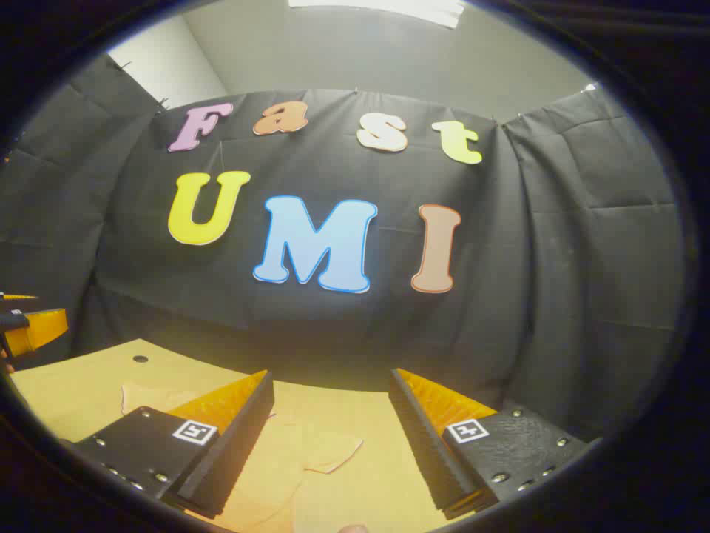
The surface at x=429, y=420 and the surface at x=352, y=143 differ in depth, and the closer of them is the surface at x=429, y=420.
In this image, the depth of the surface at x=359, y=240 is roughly 27.3 inches.
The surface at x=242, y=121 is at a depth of 29.4 inches.
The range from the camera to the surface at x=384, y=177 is 29.1 inches.
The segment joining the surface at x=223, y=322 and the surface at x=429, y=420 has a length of 27.9 inches.
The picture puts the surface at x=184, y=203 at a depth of 25.5 inches.
